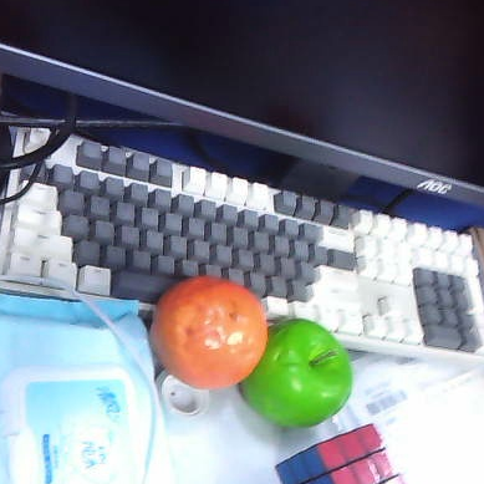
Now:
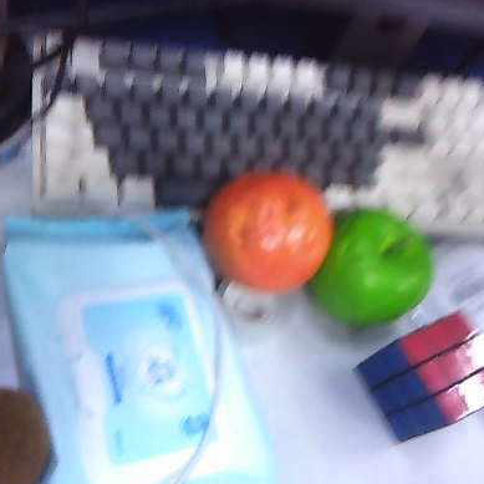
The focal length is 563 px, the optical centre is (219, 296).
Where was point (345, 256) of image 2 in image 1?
[276, 362]
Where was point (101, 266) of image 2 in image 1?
[51, 347]
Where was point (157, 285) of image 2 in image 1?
[102, 370]
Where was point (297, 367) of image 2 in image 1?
[223, 461]
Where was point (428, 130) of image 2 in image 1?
[359, 256]
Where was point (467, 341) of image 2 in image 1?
[377, 452]
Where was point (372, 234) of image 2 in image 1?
[302, 345]
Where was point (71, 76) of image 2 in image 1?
[48, 167]
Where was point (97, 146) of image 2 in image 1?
[64, 232]
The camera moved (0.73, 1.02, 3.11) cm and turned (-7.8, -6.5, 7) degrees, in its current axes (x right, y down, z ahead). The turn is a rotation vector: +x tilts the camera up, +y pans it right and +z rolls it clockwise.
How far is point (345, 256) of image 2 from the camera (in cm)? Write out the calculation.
Match in image 1: (276, 362)
Lens distortion: small
Without the rotation = (276, 362) rotated by (7.8, 6.5, -7) degrees = (344, 274)
Shift in y = 274 - 256 = 18 px
Pixels from centre = 274 - 296 = -22 px
Depth = (focal length * move down - pixels from centre * move ahead) / shift = (563 * 1.02 - (-22) * 3.11) / 18 = (574.26 - (-68.42)) / 18 = 642.68 / 18 = 35.7 cm
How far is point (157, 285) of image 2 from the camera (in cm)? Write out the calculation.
Match in image 1: (102, 370)
Lens distortion: small
Without the rotation = (102, 370) rotated by (7.8, 6.5, -7) degrees = (173, 302)
Shift in y = 302 - 285 = 17 px
Pixels from centre = 302 - 296 = 6 px
Depth = (focal length * move down - pixels from centre * move ahead) / shift = (563 * 1.02 - 6 * 3.11) / 17 = (574.26 - 18.66) / 17 = 555.6 / 17 = 32.7 cm
